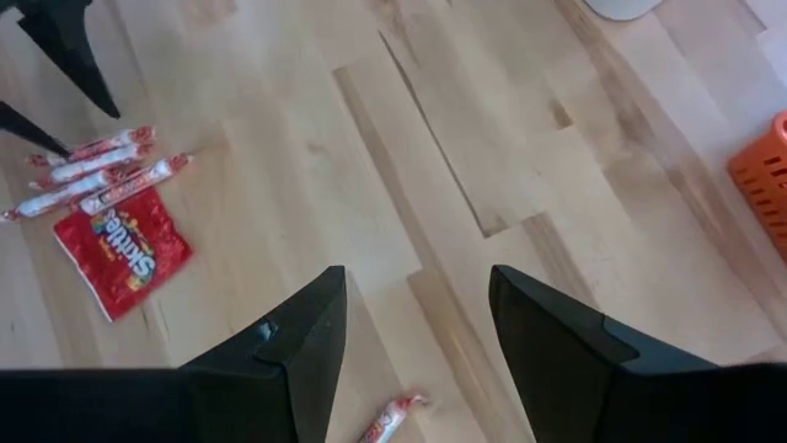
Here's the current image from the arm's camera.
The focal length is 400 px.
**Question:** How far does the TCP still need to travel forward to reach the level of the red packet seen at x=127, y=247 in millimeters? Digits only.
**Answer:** 150

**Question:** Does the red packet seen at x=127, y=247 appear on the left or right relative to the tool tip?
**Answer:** left

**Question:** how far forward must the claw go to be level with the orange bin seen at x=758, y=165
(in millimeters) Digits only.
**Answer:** 128

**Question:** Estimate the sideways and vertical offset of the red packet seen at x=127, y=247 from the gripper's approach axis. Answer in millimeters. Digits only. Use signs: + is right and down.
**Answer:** [-191, 57]

